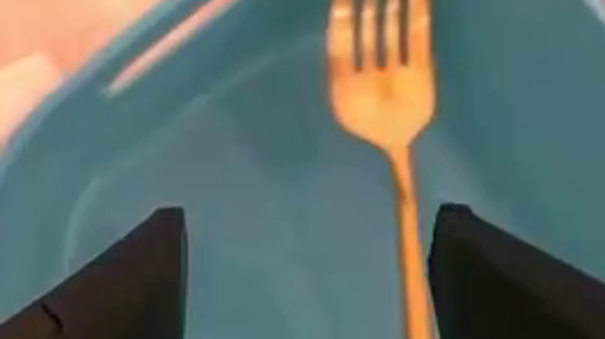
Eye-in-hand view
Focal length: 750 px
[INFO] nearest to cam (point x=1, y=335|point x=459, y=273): point x=1, y=335
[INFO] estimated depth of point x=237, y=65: 22.1 cm
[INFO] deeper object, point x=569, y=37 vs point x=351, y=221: point x=351, y=221
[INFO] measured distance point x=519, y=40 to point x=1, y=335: 17.0 cm
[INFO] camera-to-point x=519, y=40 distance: 20.4 cm
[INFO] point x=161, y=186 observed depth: 21.6 cm
